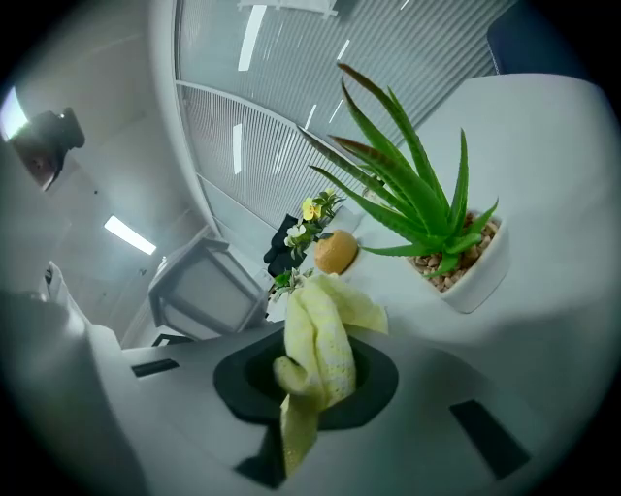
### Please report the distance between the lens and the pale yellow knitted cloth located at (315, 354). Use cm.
Approximately 6.8cm

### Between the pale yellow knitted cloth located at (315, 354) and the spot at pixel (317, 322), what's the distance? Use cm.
Approximately 1.8cm

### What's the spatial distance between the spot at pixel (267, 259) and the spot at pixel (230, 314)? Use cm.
Approximately 183.5cm

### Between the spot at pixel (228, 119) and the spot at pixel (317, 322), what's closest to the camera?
The spot at pixel (317, 322)

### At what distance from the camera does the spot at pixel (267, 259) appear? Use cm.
Approximately 184.3cm

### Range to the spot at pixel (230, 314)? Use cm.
Approximately 7.7cm

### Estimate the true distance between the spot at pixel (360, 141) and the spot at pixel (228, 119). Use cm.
Approximately 89.0cm

